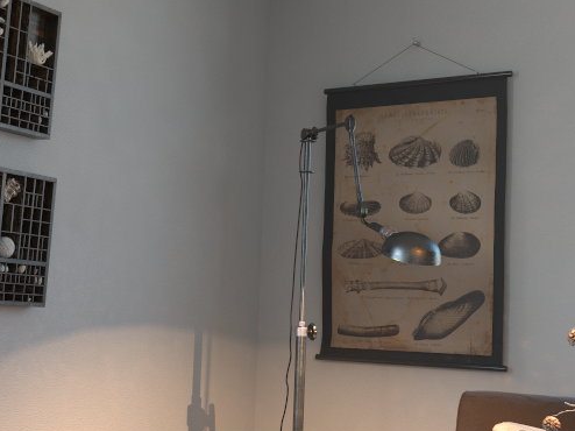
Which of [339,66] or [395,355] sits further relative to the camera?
[339,66]

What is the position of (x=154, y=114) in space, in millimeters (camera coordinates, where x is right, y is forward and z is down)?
(-500, 3849, -378)

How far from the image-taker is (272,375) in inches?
174

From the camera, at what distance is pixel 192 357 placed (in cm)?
404

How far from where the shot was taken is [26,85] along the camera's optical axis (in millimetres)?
3163

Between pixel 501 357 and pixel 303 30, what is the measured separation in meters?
1.63

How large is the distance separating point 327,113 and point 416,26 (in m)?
0.50

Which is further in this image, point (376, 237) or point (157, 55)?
point (376, 237)

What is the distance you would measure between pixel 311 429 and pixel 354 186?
3.35 ft

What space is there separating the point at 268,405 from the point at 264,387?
0.26 ft

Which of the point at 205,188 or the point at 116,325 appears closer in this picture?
the point at 116,325

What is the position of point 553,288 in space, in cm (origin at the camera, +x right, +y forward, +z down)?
(97, 391, 27)

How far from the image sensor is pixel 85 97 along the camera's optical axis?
11.5 ft

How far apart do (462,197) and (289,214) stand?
783 mm

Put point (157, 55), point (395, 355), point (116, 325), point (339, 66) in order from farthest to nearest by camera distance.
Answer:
point (339, 66), point (395, 355), point (157, 55), point (116, 325)

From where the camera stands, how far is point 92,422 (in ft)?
11.5

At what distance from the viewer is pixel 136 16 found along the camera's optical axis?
12.4 feet

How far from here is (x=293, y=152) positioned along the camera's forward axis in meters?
4.50

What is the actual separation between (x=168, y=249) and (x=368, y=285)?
85 cm

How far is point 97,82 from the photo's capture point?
140 inches

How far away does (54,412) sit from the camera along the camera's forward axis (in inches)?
131

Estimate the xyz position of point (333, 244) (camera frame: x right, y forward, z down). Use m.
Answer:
(0.19, 4.31, 0.12)

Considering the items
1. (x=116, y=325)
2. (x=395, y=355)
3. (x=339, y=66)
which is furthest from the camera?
(x=339, y=66)
